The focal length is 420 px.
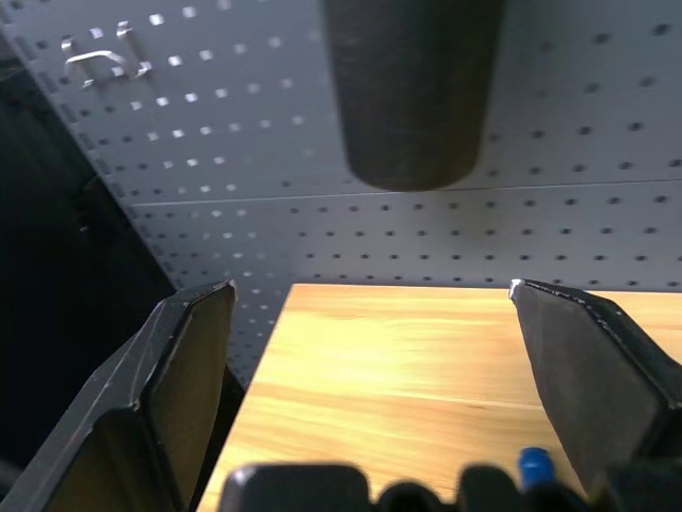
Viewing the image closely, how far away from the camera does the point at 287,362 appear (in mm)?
349

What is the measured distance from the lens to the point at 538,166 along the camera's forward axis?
260mm

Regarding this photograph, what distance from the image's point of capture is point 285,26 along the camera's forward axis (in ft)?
0.806

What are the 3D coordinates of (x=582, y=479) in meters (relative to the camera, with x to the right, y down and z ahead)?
(0.045, 0.041, 0.078)

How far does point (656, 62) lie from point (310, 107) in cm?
19.1

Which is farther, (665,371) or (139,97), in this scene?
(139,97)

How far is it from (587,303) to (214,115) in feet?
0.955

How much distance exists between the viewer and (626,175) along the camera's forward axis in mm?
248

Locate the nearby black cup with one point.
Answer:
(409, 92)

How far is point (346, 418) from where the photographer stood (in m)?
0.295

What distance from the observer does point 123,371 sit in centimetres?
6.5

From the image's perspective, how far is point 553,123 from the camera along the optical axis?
0.782 feet

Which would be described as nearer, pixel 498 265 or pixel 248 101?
pixel 248 101

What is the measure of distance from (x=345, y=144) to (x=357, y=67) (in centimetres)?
4.2

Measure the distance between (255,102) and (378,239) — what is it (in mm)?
142

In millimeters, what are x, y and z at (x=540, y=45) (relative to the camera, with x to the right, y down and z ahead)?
(102, -109, 212)

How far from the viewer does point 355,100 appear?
6.67 inches

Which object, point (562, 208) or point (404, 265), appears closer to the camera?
point (562, 208)
